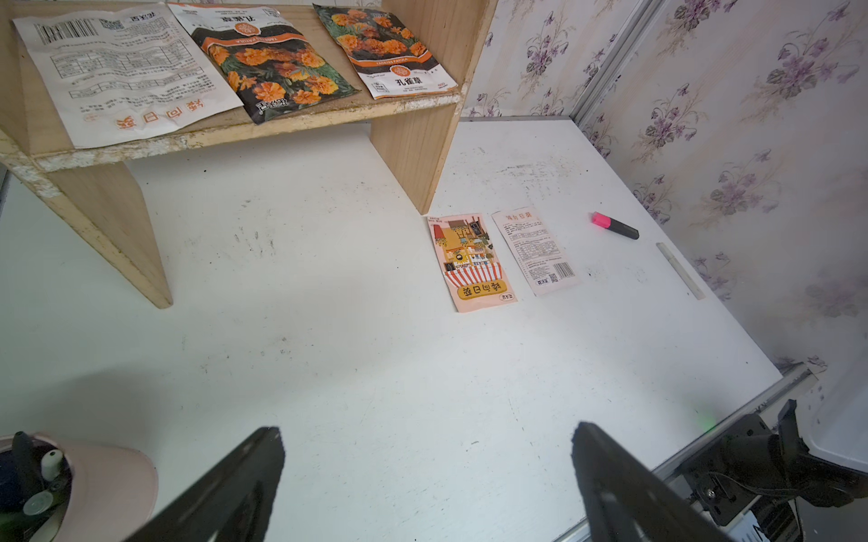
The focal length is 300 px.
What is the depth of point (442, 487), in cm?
34.6
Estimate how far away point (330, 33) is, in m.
0.354
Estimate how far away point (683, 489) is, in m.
0.413
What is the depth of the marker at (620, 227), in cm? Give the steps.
Physical size ≈ 10.6 cm
Opposite edges: (592, 216), (638, 235)
Size in the image = √((638 - 592)² + (235 - 216)²) = 50 px
Distance from the camera = focal length × physical size / size in the image = 300 × 10.6 / 50 = 63.6 cm
